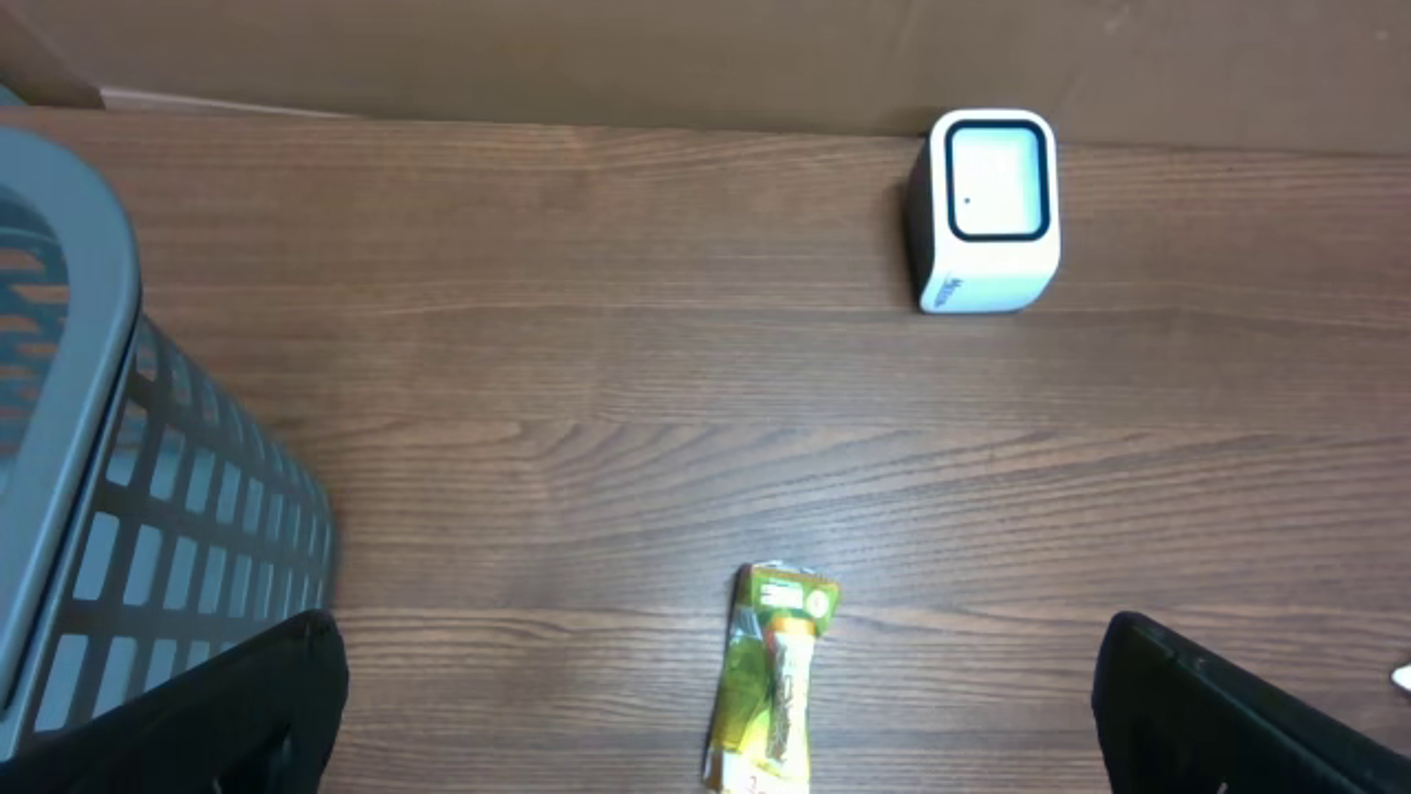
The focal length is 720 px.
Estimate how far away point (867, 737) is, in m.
0.43
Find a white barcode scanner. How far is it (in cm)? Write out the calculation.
Pixel: (982, 188)
Edge pixels: (982, 109), (982, 312)
Size in pixels = 312 - 109 = 203 px
Real size: about 14.0 cm
Depth = focal length * real size / size in pixels = 720 * 14.0 / 203 = 49.7 cm
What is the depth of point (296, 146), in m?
0.56
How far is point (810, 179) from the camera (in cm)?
57.1
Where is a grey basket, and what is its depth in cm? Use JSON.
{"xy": [168, 539], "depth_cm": 25.9}
